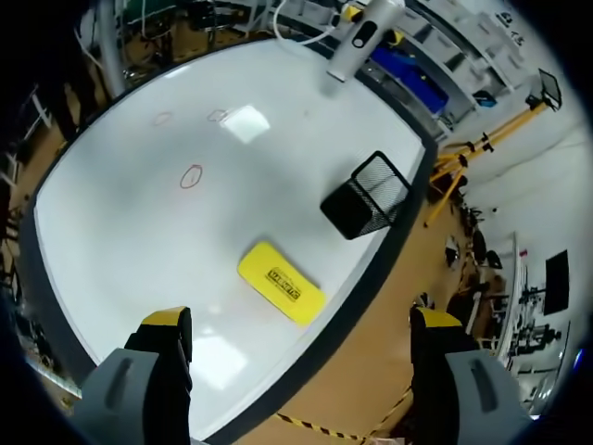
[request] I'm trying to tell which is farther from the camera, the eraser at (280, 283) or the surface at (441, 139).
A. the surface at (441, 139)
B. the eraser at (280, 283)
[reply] A
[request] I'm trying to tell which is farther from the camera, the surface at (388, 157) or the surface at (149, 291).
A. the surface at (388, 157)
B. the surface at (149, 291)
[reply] A
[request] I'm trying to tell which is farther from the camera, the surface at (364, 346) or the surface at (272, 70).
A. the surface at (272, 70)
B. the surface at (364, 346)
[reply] B
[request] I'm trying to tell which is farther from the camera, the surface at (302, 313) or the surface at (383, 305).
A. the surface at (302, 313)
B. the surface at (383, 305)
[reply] B
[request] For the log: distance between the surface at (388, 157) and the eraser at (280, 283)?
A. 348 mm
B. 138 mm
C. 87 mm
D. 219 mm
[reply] A
